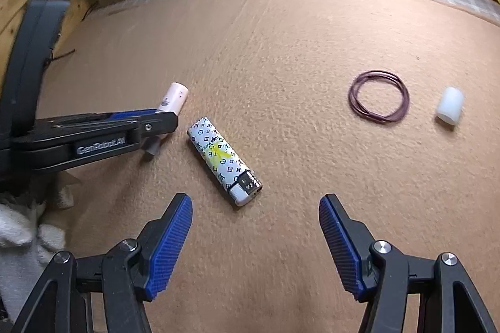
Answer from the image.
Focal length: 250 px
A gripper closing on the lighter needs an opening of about 2.4 centimeters.
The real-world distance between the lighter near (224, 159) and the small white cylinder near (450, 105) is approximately 18.6 centimeters.
